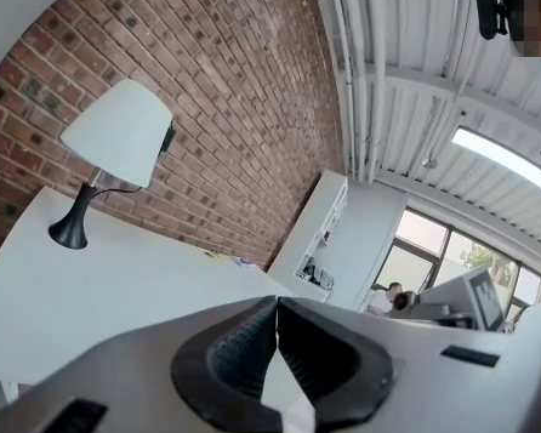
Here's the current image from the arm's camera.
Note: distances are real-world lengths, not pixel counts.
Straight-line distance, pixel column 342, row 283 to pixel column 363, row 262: 0.5 metres.
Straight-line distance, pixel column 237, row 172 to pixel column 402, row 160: 2.7 metres.
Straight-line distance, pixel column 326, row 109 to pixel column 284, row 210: 1.1 metres.
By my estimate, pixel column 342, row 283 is 2.7 metres from the camera.
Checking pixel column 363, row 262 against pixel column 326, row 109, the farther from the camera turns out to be pixel column 363, row 262.
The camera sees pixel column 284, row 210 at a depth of 1.7 metres.
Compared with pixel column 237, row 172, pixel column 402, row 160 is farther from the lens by 1.4 metres.
